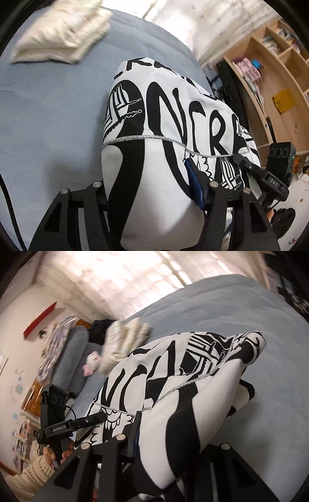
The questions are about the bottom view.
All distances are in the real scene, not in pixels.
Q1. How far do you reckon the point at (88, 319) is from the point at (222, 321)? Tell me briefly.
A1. Estimated: 178.5 centimeters.

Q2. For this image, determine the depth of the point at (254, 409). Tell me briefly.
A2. I'd estimate 16.9 centimeters.

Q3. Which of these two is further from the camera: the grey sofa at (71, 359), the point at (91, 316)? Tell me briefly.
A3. My answer is the point at (91, 316).

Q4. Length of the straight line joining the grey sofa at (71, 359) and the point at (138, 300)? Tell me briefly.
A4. ~95.2 centimeters

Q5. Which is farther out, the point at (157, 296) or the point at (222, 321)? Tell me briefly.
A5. It would be the point at (157, 296).

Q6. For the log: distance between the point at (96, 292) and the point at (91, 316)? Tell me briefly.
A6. About 43.1 centimeters.

